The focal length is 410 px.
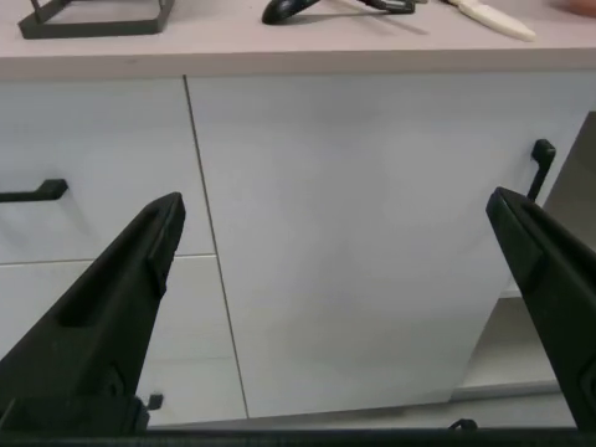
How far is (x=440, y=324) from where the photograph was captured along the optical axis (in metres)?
0.61

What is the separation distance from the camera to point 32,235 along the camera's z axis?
46.3 centimetres

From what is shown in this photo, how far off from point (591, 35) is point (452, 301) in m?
0.35

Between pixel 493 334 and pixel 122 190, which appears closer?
pixel 122 190

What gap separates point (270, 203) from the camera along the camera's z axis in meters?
0.44

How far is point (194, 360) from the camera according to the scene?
626mm

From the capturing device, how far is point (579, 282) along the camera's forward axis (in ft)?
0.29

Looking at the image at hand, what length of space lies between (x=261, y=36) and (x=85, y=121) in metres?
0.18

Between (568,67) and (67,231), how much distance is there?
531 mm

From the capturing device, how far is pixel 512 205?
117 millimetres

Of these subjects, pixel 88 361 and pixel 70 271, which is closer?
pixel 88 361

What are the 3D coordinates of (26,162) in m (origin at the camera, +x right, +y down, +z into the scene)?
(-0.264, -0.060, 0.405)

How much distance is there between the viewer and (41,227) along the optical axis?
1.493 feet

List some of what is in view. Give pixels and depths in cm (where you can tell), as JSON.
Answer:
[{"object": "closed cabinet door", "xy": [363, 236], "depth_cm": 48.2}, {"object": "spoon", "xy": [292, 10]}]

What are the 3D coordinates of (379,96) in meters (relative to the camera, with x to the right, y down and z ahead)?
(0.074, -0.116, 0.372)

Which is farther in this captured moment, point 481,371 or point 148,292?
point 481,371

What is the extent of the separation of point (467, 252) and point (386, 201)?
0.15m

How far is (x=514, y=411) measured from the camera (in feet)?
2.84
